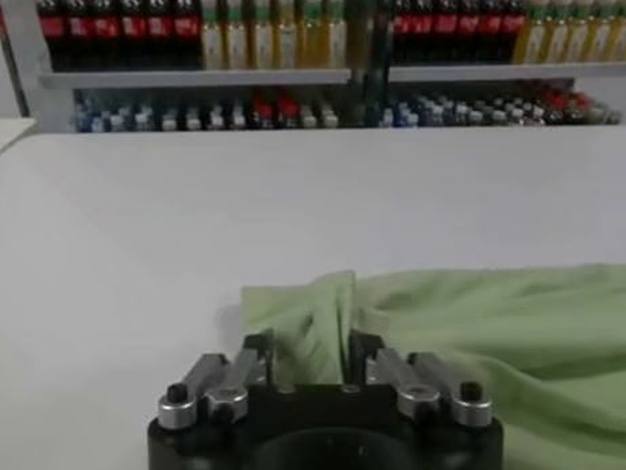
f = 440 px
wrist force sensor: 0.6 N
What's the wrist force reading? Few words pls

0.6 N

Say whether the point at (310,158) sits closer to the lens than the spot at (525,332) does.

No

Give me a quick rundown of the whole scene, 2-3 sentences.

A black and silver gripper is over a white surface, with a pale green piece of fabric bunched between its fingers and spreading off to the right. Behind the surface are shelves stocked with rows of bottles, some dark with red labels and some yellowish.

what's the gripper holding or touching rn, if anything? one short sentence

It's pinching a piece of light green fabric.

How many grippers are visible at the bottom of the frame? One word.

One

